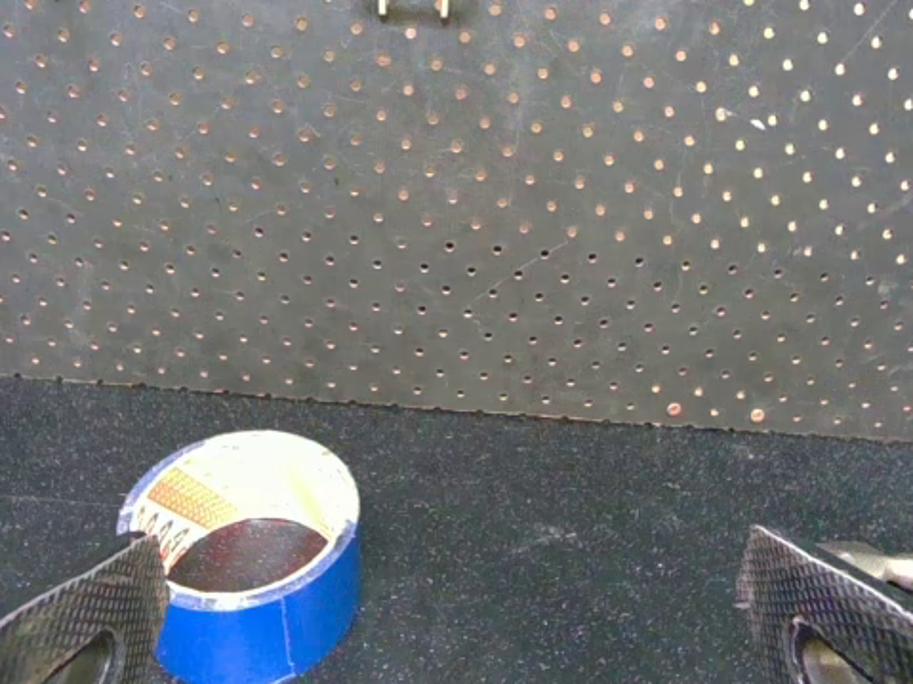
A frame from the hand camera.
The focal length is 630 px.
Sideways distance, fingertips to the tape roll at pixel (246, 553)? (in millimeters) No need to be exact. left by 96
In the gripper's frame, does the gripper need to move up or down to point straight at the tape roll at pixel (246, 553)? down
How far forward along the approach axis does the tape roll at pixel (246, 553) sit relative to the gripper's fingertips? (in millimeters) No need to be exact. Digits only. 127
